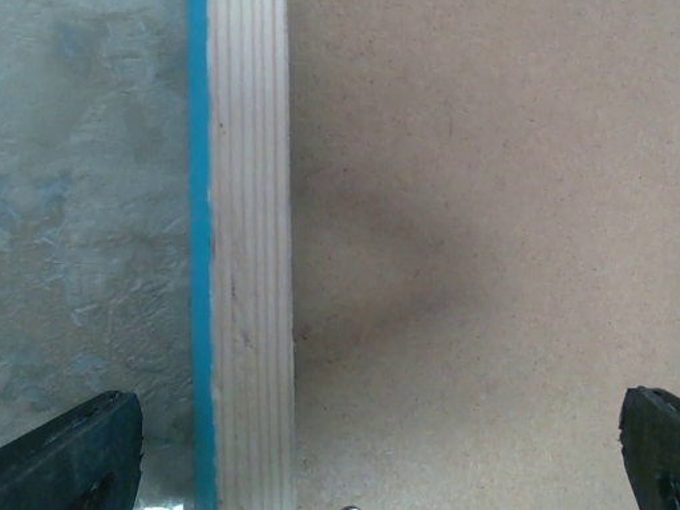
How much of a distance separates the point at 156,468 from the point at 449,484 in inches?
2.80

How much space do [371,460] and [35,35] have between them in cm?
11.0

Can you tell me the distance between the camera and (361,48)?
0.388ft

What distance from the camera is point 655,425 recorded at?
82 millimetres

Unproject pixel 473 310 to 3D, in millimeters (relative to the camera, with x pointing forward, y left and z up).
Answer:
(133, -35, -14)

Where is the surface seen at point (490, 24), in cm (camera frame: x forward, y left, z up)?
(13.1, -4.0, 6.1)

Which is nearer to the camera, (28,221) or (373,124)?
(28,221)

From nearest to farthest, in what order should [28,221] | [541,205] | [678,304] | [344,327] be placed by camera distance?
[28,221], [344,327], [541,205], [678,304]

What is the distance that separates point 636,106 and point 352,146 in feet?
0.329

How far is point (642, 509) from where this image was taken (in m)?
0.087

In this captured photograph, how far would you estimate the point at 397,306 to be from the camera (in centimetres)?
12.4

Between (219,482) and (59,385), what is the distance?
34mm

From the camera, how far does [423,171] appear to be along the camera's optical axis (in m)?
0.126

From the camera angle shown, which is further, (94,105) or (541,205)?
(541,205)

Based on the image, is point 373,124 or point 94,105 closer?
point 94,105

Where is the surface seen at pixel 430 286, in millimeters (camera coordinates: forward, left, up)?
(128, -23, -8)

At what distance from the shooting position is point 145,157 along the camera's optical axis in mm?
102

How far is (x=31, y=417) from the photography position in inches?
3.82

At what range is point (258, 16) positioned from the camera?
9.9 centimetres

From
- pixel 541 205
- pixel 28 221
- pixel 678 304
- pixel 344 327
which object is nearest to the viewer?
pixel 28 221

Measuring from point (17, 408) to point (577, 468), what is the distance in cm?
14.5

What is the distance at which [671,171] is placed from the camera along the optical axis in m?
0.163

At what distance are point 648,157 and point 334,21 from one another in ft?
0.366
